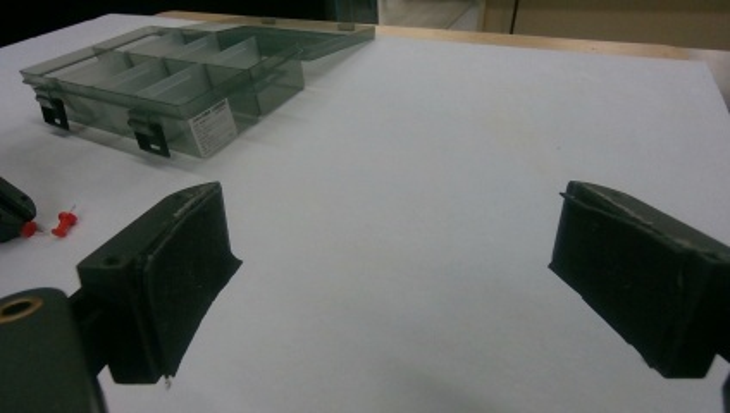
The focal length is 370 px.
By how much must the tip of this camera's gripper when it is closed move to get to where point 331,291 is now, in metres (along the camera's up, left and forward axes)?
(-0.031, 0.024, 0.061)

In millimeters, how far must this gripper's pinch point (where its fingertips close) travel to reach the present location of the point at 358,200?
109

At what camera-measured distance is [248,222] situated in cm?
21.3

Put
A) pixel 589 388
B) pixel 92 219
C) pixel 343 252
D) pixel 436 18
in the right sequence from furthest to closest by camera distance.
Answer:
pixel 436 18, pixel 92 219, pixel 343 252, pixel 589 388

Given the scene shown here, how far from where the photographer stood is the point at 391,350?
0.492 feet

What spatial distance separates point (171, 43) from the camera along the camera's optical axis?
1.166 feet

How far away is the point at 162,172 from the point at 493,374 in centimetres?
23.9

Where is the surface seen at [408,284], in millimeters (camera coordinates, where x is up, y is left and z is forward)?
(-36, -21, 173)

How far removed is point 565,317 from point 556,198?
7.7 cm

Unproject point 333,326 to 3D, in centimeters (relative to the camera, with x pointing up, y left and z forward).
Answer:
(-5.1, 1.3, 16.0)

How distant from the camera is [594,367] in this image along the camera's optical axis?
0.138m

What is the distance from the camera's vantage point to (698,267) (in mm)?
62

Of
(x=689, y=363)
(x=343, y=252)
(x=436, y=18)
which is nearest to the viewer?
(x=689, y=363)

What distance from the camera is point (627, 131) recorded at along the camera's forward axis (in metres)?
0.249

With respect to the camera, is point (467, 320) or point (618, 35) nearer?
point (467, 320)

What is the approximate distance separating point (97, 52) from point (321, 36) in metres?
0.218

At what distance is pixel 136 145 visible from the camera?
29.1cm

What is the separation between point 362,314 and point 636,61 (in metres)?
0.340

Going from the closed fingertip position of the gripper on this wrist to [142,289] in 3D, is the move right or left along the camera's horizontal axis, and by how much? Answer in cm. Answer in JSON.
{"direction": "left", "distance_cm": 4.5}

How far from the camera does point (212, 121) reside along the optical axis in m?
0.253

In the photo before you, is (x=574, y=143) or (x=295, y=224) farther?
(x=574, y=143)

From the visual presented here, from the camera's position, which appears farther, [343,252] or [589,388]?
[343,252]

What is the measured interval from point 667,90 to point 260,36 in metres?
0.335

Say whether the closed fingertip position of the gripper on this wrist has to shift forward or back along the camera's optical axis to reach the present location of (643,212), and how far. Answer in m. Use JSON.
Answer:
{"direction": "back", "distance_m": 0.037}

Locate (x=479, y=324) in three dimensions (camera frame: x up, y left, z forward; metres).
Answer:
(-0.048, -0.048, 0.155)

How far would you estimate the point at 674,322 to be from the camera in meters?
0.068

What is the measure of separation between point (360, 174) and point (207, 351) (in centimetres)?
13.3
